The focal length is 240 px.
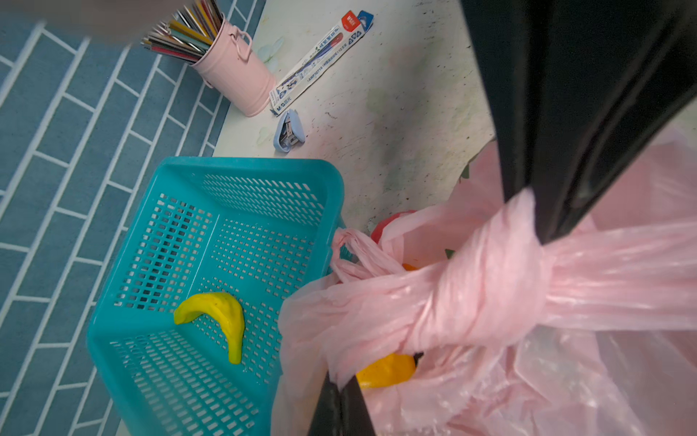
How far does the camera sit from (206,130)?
537 millimetres

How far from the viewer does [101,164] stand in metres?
0.402

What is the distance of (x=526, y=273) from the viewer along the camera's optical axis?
6.6 cm

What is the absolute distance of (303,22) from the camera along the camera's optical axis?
480mm

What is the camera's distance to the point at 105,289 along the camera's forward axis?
0.351 metres

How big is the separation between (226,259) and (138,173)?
0.239m

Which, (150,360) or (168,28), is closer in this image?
(150,360)

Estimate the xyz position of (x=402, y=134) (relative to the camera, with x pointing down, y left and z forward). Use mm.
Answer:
(-115, -75, 290)

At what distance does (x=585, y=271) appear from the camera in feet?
0.219

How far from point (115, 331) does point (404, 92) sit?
501mm

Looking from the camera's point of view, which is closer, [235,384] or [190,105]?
[235,384]

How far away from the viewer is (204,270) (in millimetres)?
416

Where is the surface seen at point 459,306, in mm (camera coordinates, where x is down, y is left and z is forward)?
(19, -36, 72)

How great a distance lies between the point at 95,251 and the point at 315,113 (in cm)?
42.1

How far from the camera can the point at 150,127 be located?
0.454 m

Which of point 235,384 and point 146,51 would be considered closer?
point 235,384

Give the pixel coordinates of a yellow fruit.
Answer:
[385,371]

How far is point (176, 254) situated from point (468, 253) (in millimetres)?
445
